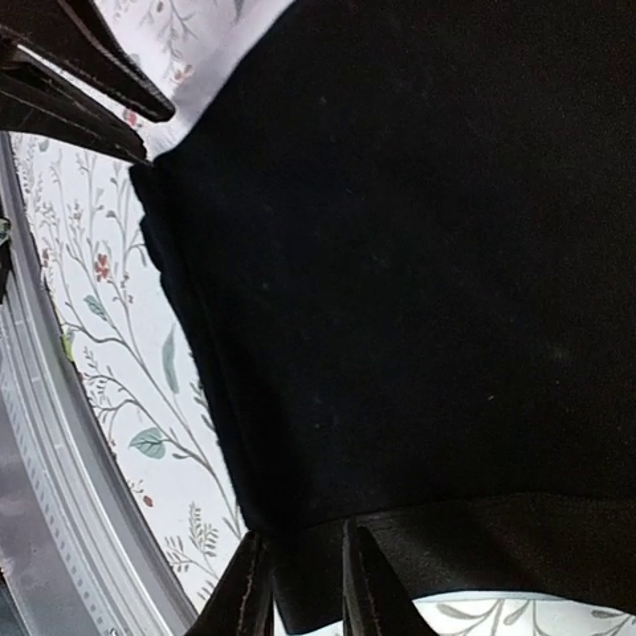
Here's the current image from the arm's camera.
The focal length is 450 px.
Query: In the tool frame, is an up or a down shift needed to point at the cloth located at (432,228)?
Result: To aim directly at the cloth located at (432,228), the end effector must shift, in its own frame, up.
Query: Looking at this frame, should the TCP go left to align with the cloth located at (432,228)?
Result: no
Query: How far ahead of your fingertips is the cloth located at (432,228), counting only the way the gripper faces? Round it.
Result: In the pointing direction, the distance still to close between the jaws and the cloth located at (432,228) is 0.04 m.
